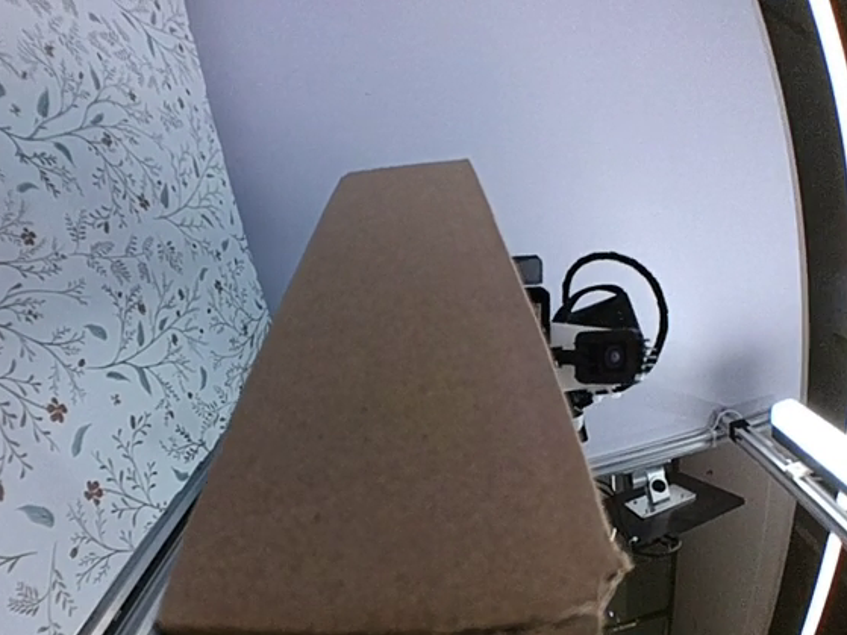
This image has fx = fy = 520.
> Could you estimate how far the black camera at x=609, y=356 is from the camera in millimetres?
Roughly 317mm.
